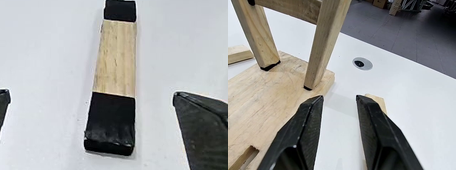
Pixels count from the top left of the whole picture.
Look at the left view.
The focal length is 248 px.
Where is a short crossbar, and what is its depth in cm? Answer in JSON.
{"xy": [115, 78], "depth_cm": 15.9}
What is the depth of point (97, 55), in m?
0.188
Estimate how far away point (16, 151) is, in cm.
13.6
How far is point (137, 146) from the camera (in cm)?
14.0
